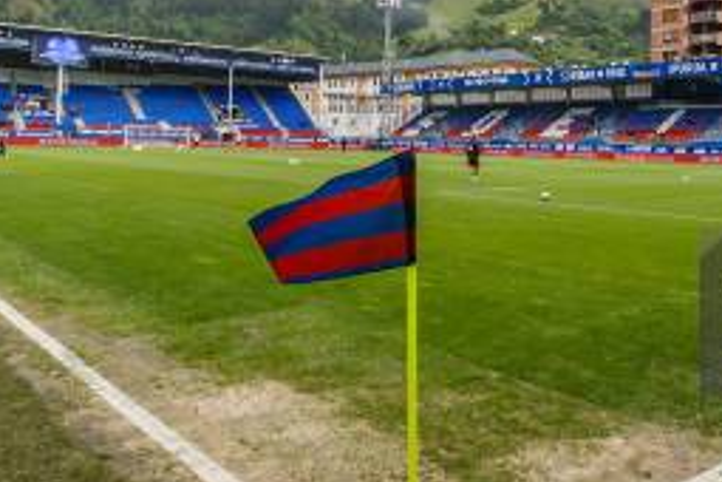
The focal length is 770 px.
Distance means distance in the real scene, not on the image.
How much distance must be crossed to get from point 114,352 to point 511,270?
17.2ft

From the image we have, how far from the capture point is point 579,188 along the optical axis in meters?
25.1

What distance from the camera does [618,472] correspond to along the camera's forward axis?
15.5ft

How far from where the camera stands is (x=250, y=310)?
30.9 feet

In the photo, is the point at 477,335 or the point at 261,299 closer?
the point at 477,335

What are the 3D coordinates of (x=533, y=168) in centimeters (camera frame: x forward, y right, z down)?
(3751, 860, -355)

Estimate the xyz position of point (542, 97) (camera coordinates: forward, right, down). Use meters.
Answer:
(73.24, 17.78, -13.98)

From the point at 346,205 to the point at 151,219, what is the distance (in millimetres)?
14306

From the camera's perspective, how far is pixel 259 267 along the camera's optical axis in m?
11.9

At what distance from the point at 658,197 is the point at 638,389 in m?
17.3

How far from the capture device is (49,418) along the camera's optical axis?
250 inches

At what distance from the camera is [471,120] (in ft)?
253

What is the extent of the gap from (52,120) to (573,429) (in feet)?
279

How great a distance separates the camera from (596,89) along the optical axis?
6899 cm

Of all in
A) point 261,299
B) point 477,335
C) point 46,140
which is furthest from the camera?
point 46,140

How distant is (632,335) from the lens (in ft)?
24.8

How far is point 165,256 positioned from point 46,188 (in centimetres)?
1403

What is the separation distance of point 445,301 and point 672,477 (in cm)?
480

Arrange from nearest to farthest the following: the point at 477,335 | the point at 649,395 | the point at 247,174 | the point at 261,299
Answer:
the point at 649,395 → the point at 477,335 → the point at 261,299 → the point at 247,174

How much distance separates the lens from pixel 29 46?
3359 inches

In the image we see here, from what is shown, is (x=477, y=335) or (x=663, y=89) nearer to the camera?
(x=477, y=335)

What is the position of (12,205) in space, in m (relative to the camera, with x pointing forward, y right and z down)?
(20.75, -7.86, -1.05)

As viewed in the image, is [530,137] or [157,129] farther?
[157,129]
